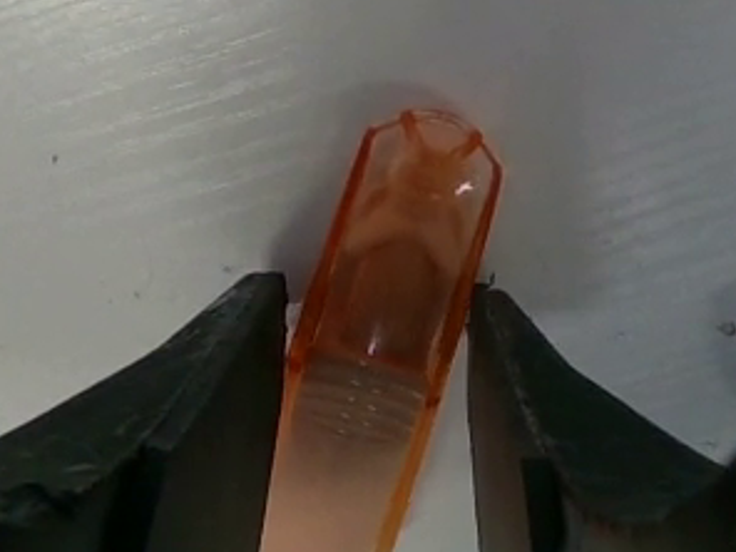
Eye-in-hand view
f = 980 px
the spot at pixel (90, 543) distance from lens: 60 mm
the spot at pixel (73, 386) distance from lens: 168 mm
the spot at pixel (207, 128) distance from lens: 142 mm
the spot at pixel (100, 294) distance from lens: 158 mm
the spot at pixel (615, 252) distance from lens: 146 mm
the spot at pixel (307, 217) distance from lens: 148 mm
